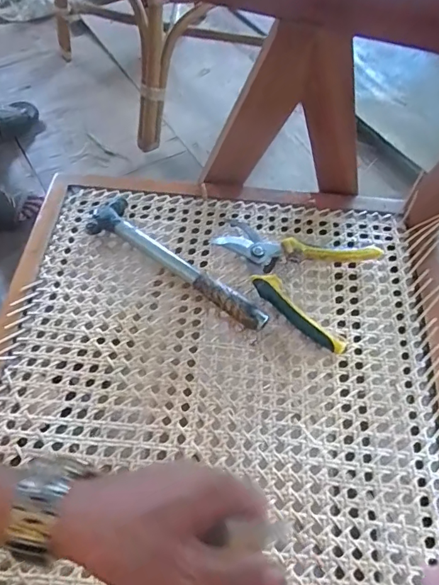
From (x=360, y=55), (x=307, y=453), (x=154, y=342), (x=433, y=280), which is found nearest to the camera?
(x=307, y=453)

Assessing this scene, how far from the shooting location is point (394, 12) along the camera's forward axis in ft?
1.30

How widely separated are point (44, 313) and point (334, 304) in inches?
11.98

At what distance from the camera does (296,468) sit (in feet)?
1.32

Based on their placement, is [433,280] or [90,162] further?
[90,162]

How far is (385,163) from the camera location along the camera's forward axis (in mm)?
1247

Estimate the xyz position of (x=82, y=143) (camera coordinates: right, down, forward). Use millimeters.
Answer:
(-373, -405, 1253)

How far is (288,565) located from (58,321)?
1.009 feet

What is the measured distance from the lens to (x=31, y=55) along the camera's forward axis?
4.789 ft

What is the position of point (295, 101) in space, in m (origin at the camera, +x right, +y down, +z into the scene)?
(0.079, -0.198, 0.477)

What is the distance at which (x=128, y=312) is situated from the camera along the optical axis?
0.48 metres

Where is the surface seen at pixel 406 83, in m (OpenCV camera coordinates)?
(0.528, -0.590, 1.298)

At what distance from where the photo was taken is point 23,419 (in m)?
0.42

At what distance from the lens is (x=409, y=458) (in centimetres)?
41.2

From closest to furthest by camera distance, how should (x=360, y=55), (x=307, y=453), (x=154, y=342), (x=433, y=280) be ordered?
1. (x=307, y=453)
2. (x=154, y=342)
3. (x=433, y=280)
4. (x=360, y=55)

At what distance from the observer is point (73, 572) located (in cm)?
35.6

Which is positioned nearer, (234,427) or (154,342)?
(234,427)

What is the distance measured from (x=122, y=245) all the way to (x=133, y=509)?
0.33m

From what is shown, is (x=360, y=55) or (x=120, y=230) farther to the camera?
(x=360, y=55)

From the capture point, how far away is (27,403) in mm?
425

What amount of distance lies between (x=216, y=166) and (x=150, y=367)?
255mm

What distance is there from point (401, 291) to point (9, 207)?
888 mm

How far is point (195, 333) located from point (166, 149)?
2.959 ft
